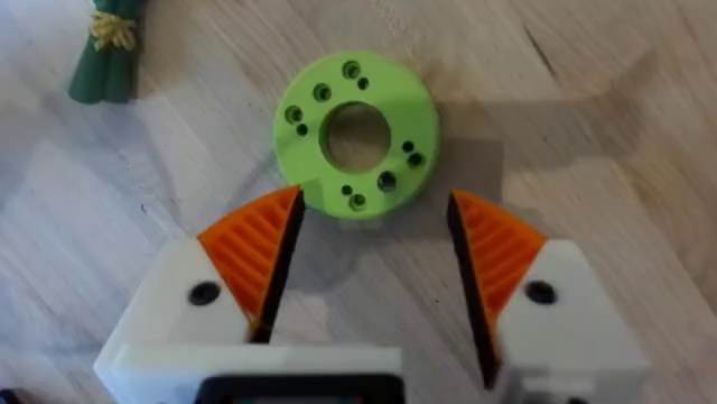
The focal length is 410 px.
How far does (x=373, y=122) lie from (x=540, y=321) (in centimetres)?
13.7

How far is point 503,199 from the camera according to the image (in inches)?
9.20

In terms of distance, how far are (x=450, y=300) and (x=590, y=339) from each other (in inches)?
4.86

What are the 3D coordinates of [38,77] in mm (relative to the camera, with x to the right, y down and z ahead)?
(-194, -71, 245)

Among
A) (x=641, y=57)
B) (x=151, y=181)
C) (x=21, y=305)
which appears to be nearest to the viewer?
(x=641, y=57)

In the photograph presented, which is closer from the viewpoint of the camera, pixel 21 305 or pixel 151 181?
pixel 151 181

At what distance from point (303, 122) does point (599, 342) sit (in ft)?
0.53

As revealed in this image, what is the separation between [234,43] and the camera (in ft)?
0.76

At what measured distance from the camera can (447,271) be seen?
0.799 feet

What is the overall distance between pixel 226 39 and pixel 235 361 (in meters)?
0.18

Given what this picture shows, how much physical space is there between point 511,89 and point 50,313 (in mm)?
322

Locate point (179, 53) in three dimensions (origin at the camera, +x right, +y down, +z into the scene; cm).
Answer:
(-10.5, -8.2, 23.5)

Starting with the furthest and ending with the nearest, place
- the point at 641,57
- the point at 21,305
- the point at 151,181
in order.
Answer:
the point at 21,305
the point at 151,181
the point at 641,57

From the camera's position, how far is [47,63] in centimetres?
24.3

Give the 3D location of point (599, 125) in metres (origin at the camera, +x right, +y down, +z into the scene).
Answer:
(0.129, -0.039, 0.223)

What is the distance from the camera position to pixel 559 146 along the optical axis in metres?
0.23

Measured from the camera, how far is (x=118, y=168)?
0.821ft

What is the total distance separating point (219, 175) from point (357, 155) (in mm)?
85

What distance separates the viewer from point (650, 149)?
22.3 centimetres

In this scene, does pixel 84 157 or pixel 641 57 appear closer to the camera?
pixel 641 57

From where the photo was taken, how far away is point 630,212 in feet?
0.75

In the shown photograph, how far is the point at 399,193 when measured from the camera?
218 millimetres
